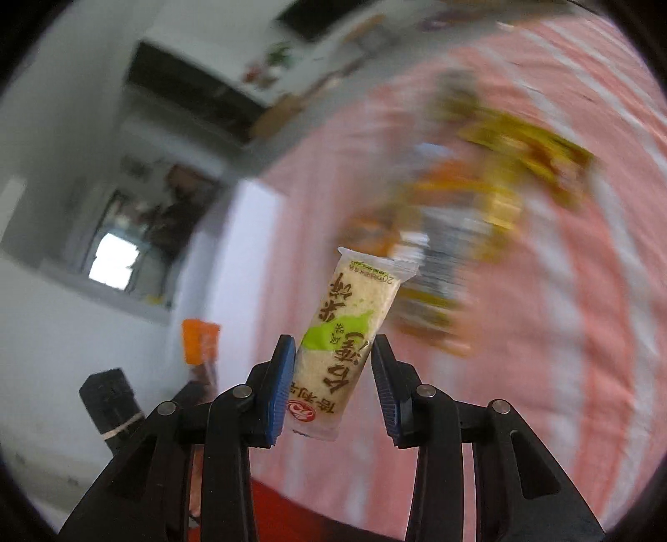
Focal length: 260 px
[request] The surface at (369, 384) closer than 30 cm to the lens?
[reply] Yes
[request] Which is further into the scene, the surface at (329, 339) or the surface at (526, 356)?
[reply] The surface at (526, 356)
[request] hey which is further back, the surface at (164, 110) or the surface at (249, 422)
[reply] The surface at (164, 110)
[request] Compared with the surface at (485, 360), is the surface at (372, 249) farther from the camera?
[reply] Yes
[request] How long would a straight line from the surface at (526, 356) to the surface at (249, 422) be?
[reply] 18 cm
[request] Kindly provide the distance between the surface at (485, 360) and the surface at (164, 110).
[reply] 395 cm
